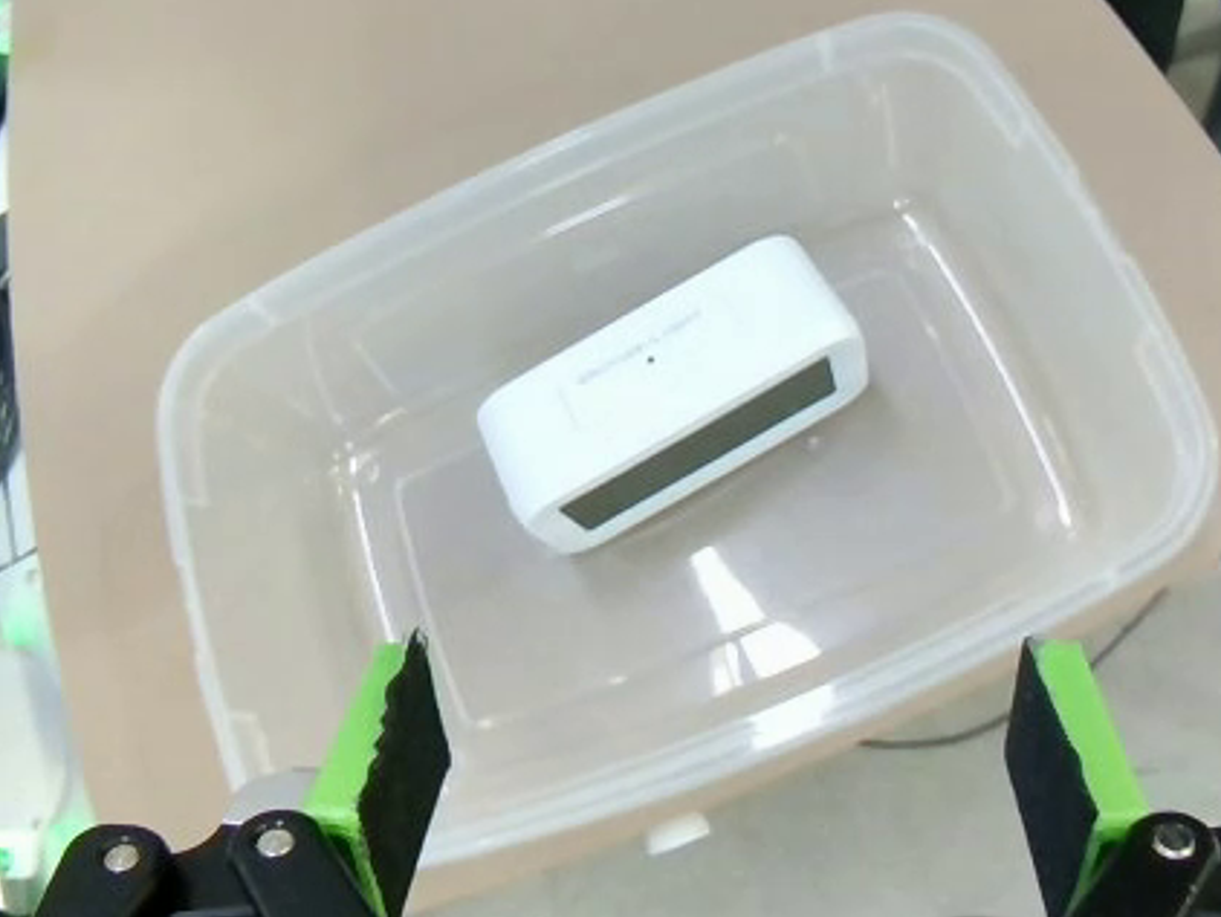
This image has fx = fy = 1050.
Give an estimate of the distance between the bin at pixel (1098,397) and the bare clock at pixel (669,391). 14.9 cm
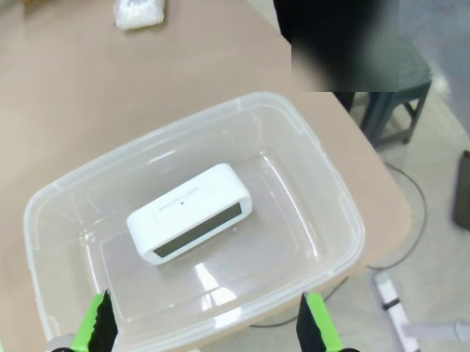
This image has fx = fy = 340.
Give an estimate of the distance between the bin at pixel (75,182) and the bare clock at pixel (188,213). 13.4 cm
